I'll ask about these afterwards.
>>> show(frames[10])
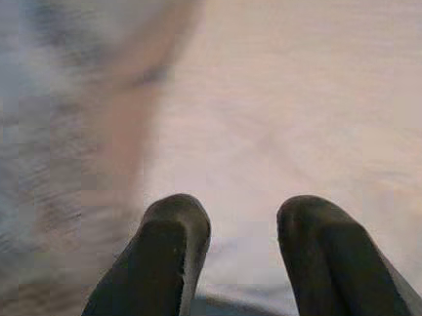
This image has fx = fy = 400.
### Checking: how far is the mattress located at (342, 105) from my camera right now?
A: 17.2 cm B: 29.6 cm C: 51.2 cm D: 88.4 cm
C

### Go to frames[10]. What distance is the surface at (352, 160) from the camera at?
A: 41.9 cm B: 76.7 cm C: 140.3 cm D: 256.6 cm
A

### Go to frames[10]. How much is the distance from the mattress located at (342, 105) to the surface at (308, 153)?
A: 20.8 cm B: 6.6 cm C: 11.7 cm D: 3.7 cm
C

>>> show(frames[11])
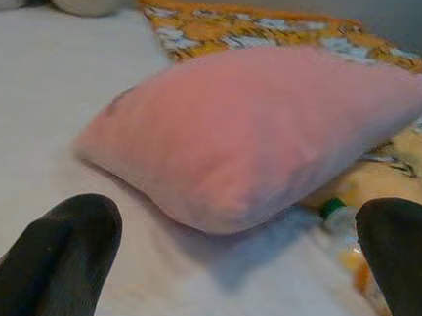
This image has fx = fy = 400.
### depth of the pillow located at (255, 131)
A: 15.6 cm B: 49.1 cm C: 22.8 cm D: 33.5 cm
D

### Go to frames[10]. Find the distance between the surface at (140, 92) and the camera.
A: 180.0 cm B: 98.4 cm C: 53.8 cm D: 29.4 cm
C

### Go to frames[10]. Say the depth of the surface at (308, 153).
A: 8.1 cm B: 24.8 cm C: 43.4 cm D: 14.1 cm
C

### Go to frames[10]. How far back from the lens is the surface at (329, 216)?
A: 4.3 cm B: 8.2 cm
B

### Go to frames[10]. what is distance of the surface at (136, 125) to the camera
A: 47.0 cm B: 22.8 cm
A

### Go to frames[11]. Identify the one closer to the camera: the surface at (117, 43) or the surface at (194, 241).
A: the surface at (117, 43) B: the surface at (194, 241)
B

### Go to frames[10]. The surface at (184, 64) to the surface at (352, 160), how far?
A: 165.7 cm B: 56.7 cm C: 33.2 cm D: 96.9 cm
C

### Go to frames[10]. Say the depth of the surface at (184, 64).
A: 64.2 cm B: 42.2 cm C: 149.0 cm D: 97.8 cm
A

